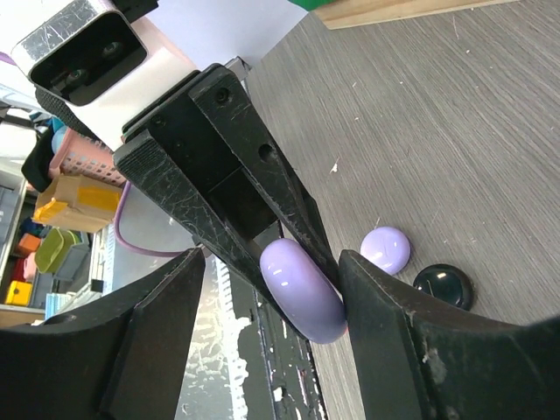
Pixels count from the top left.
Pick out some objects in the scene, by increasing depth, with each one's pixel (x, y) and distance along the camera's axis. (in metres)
- purple round object: [298, 286], 0.135 m
- black round object: [77, 77], 0.137 m
- black round object: [113, 50], 0.138 m
- black round object: [446, 283], 0.284 m
- purple round object: [388, 248], 0.329 m
- light wooden board: [442, 129], 0.353 m
- cardboard box: [82, 203], 0.767 m
- green plastic bin: [55, 246], 2.885 m

